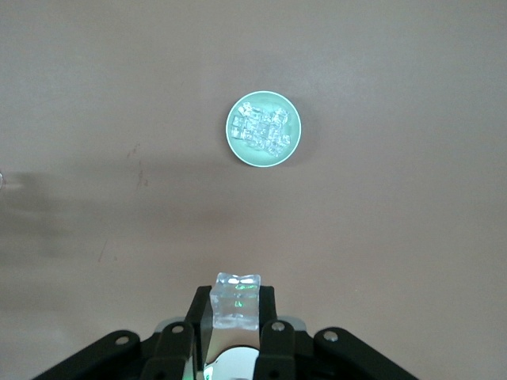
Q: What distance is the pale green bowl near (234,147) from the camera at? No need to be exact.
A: 57cm.
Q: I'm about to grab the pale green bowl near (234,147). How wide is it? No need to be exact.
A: 14cm.
